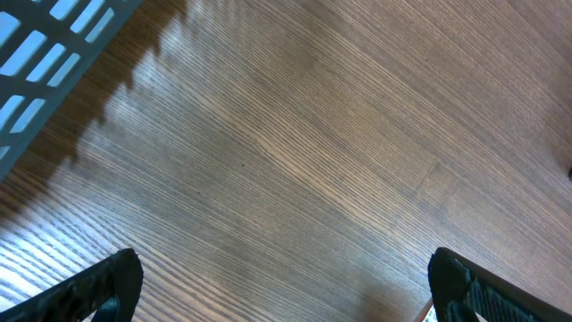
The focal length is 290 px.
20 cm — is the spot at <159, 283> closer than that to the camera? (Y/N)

N

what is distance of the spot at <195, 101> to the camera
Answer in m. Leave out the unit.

0.250

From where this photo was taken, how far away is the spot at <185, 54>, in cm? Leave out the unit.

24.7

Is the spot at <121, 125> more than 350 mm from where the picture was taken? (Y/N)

N

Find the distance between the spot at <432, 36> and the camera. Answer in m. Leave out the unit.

0.292

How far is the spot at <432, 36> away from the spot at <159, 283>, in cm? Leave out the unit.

35.1

